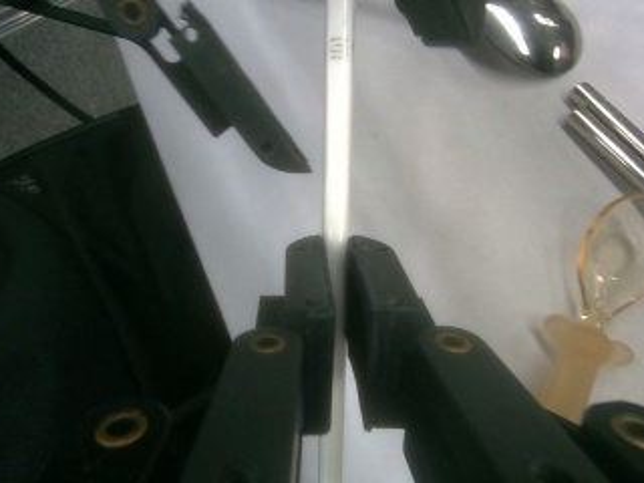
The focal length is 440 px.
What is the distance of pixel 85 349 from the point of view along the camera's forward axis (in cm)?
20.1

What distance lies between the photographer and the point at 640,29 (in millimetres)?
192

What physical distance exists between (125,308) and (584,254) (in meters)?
0.210

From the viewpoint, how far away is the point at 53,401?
7.08 inches

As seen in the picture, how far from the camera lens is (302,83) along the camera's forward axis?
197mm

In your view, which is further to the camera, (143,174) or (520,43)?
(143,174)

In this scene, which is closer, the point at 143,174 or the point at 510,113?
the point at 510,113

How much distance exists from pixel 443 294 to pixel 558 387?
1.85 inches

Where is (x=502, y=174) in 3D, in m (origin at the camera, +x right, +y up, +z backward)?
(0.072, 0.027, -0.179)

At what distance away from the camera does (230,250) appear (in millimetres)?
178

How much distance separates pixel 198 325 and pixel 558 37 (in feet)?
0.706

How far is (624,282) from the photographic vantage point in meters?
0.164

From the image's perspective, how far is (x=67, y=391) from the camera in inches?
7.30

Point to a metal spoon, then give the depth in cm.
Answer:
[524, 35], 19.0 cm

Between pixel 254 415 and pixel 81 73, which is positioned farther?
pixel 81 73

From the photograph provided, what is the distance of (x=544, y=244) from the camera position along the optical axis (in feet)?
0.559

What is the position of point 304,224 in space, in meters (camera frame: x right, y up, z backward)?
(-0.007, 0.007, -0.179)

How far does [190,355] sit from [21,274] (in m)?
0.094
